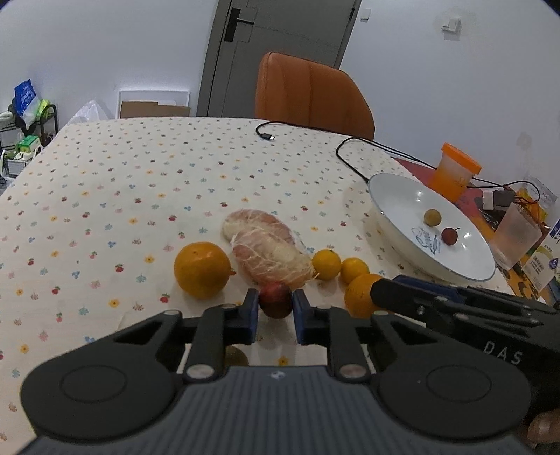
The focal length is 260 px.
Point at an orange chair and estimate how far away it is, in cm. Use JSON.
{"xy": [311, 94], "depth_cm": 67.2}
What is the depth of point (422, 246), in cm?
29.0
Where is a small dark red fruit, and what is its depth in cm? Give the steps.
Position in the image: (276, 298)
Endpoints: (274, 283), (276, 319)
Size in pixels = √((276 - 274)² + (319 - 283)²) = 36 px
Physical size ≈ 2.1 cm
Distance from the camera = focal length × physical size / size in pixels = 260 × 2.1 / 36 = 15.2 cm
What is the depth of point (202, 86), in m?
1.360
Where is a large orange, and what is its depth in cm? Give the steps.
Position in the image: (202, 269)
Endpoints: (181, 249), (222, 289)
Size in pixels = √((222 - 181)² + (289 - 249)²) = 57 px
Physical size ≈ 3.8 cm
Distance from the camera = focal length × physical size / size in pixels = 260 × 3.8 / 57 = 17.3 cm
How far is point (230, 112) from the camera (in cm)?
153.3
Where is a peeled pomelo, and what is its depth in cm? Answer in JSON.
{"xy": [265, 252], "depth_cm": 19.3}
